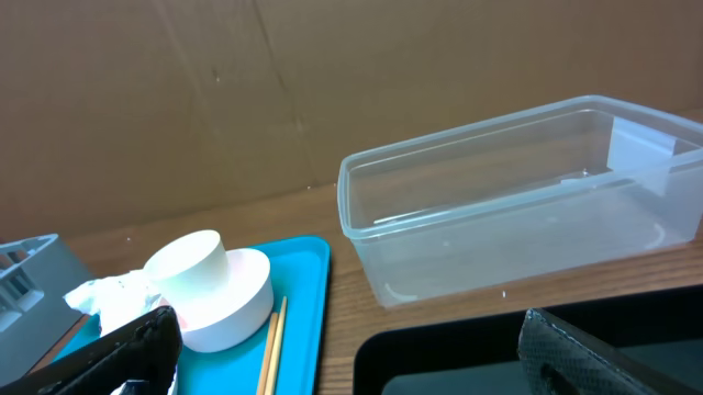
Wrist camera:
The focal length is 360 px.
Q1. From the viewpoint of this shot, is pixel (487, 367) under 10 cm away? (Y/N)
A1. N

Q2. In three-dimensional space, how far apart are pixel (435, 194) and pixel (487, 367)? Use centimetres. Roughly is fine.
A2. 25

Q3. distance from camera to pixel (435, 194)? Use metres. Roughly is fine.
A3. 0.48

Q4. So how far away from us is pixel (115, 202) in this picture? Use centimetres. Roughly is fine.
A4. 71

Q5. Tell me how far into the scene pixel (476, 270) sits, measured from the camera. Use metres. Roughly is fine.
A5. 0.32

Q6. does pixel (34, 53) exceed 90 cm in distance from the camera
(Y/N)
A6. N

